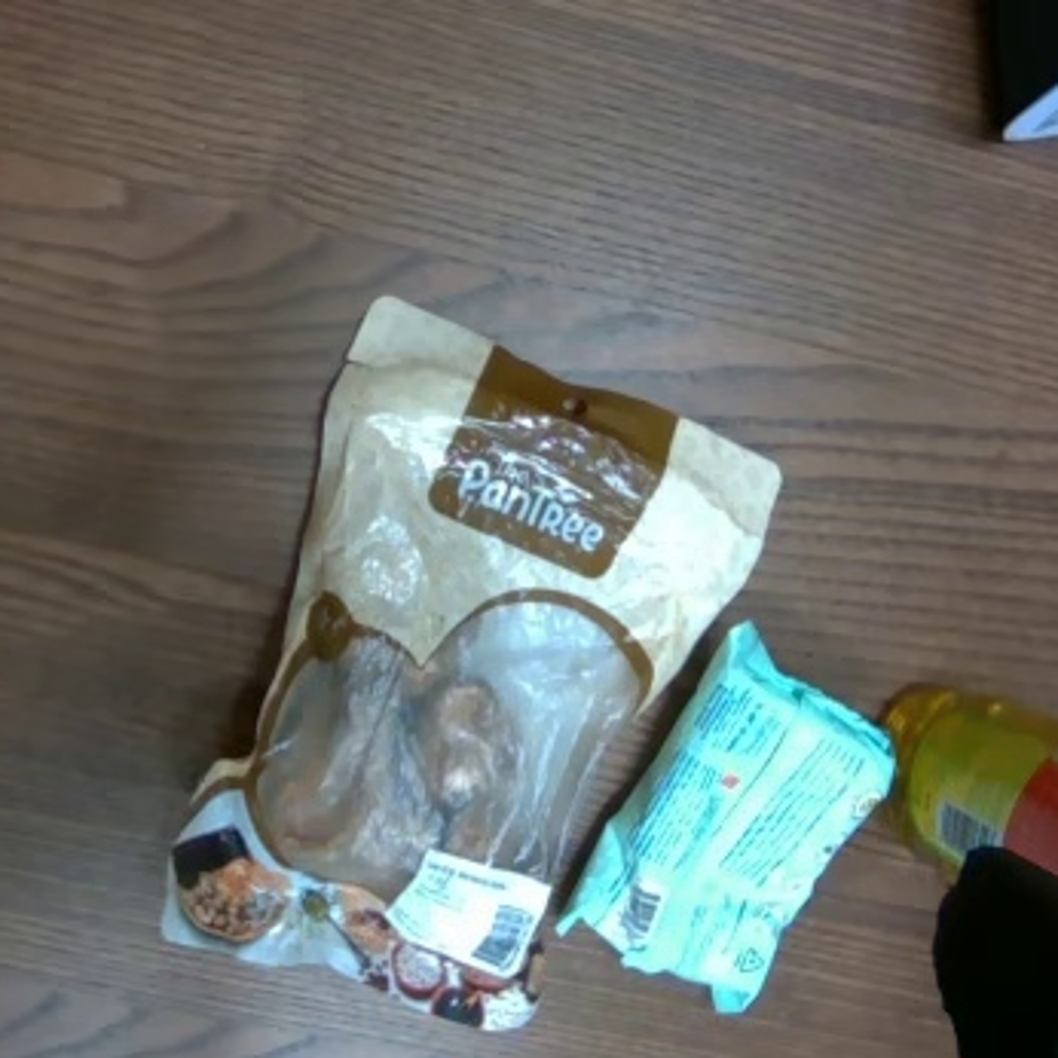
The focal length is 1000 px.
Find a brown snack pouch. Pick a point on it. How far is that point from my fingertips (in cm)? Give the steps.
Where the fingertips would meet: pixel (394, 905), depth ≈ 9.5 cm
Brown snack pouch: pixel (539, 518), depth ≈ 33.6 cm
Forward = object depth - fingertip depth = 33.6 - 9.5 = 24.1 cm
Right of the fingertips ≈ 4.7 cm
Down from the fingertips ≈ -4.6 cm
Distance = sqrt(forward^2 + right^2 + down^2) = sqrt(24.1^2 + 4.7^2 + (-4.6)^2) = 25.0 cm
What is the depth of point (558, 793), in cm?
33.6
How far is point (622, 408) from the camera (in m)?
0.339
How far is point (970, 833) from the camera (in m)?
0.306
